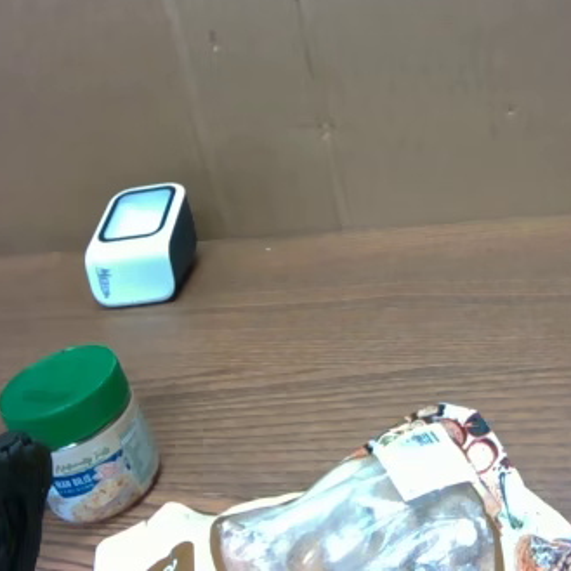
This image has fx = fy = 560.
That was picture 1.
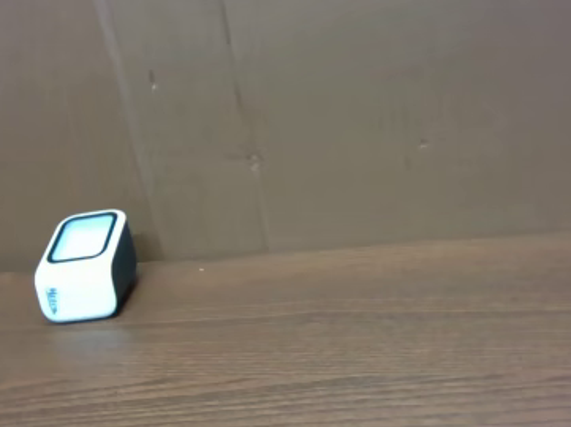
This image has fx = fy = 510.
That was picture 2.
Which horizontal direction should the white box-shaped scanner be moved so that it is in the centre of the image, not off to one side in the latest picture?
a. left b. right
b
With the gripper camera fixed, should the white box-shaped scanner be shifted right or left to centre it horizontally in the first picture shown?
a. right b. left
a
